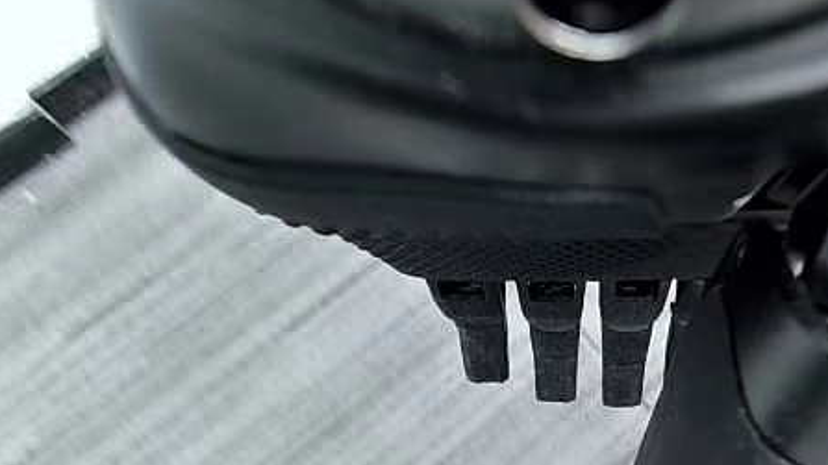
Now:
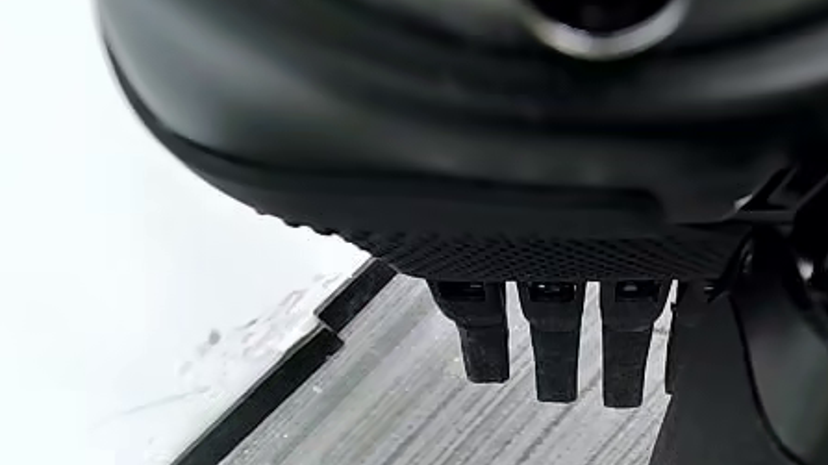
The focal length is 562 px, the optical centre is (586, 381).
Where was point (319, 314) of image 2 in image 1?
[38, 97]
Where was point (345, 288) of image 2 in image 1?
[78, 70]
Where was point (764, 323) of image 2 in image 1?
on the gripper
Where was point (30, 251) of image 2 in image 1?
out of view
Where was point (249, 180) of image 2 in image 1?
on the gripper
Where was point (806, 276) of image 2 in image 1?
on the gripper
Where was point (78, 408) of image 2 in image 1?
out of view
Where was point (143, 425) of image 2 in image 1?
out of view
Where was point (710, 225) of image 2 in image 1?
on the gripper
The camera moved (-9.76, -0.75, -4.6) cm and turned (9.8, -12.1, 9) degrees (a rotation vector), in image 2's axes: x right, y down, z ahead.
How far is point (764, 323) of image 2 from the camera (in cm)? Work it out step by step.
Same point in image 1: it moves with the camera, so can't triangulate
Depth by eye ≈ 5.9 cm
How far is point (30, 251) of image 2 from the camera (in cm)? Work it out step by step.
Same point in image 1: out of view, so can't triangulate
Depth by eye ≈ 49.1 cm
